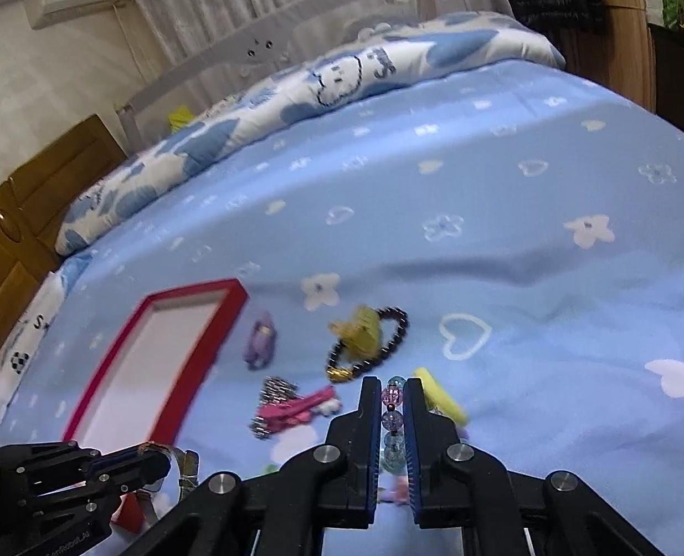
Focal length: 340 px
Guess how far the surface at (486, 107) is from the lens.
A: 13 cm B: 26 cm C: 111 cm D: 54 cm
D
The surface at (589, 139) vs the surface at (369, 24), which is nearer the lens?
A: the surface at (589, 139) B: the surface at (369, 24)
A
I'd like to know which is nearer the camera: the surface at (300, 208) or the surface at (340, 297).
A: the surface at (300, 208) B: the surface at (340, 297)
B
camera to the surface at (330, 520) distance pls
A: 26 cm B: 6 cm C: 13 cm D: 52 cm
B
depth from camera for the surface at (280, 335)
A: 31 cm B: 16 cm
A
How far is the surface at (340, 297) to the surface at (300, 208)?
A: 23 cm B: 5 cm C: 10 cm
A
